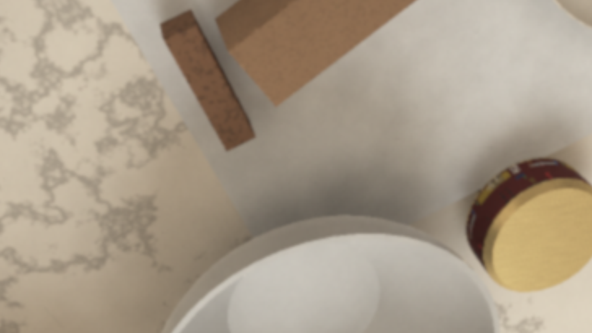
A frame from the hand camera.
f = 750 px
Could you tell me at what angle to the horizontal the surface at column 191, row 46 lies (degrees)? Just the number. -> 0
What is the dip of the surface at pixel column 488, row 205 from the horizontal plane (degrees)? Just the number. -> 90
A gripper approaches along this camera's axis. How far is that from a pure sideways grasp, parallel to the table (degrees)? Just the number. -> 58
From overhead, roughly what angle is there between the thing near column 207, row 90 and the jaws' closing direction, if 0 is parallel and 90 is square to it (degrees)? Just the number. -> 70
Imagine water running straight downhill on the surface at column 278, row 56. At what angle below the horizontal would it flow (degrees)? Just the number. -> 0
